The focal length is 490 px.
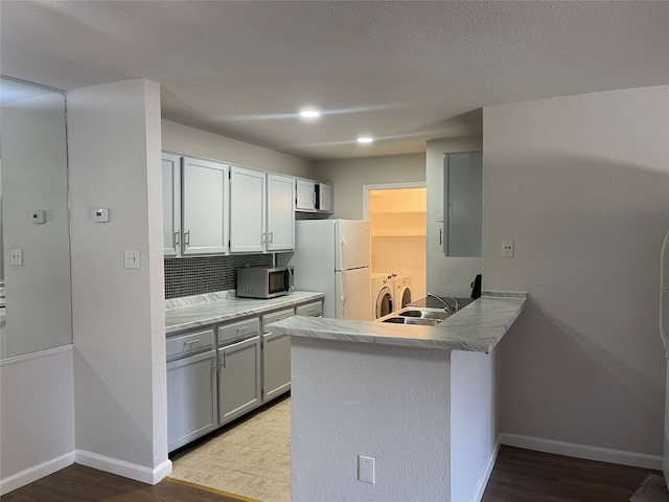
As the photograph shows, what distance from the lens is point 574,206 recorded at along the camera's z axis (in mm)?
3117

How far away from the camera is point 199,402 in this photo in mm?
3301

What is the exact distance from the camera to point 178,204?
3.52 metres

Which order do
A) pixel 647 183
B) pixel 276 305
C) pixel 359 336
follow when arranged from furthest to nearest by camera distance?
pixel 276 305
pixel 647 183
pixel 359 336

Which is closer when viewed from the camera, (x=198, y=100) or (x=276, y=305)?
(x=198, y=100)

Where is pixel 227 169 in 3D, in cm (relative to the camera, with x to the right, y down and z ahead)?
(-87, -66, 397)

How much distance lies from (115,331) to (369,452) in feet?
5.61

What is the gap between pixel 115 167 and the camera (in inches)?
114

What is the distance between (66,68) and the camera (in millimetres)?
2592

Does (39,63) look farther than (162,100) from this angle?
No

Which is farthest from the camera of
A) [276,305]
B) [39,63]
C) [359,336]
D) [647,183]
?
[276,305]

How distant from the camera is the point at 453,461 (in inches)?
80.4

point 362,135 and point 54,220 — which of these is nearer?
point 54,220

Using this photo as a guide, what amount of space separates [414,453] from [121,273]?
1.93 metres

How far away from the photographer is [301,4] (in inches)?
74.0

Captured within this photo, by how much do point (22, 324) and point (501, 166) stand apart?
3181 mm

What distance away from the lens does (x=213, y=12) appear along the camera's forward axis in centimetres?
193

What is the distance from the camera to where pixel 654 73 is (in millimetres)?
2680

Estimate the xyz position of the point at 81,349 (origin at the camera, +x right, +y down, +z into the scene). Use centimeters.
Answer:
(-158, 62, 305)

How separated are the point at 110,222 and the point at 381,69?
180cm

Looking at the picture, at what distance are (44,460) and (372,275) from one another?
3711 millimetres

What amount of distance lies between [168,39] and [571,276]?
2.68 m

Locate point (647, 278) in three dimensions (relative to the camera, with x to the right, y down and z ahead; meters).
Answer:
(1.89, 0.17, 2.96)
